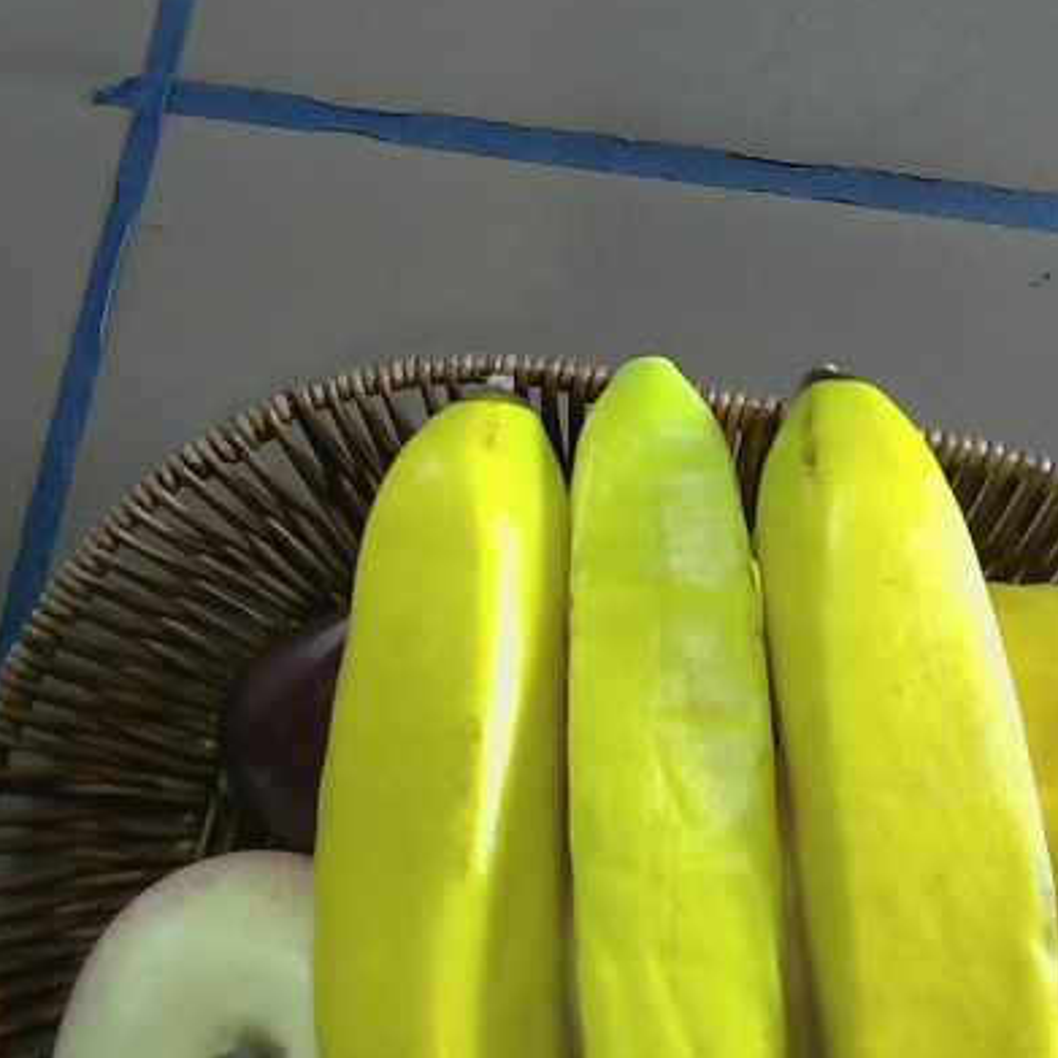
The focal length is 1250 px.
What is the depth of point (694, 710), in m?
0.162
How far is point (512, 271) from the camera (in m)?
0.329
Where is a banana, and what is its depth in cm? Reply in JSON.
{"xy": [921, 864], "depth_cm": 14.9}
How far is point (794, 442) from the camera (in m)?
0.187
